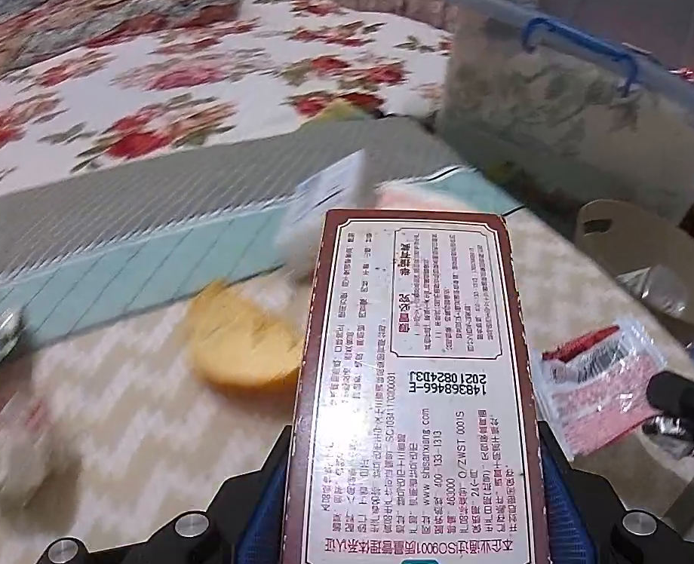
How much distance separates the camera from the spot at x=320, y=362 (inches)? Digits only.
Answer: 4.5
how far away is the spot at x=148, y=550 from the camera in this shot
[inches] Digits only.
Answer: 2.6
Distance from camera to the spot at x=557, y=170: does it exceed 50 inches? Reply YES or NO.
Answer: NO
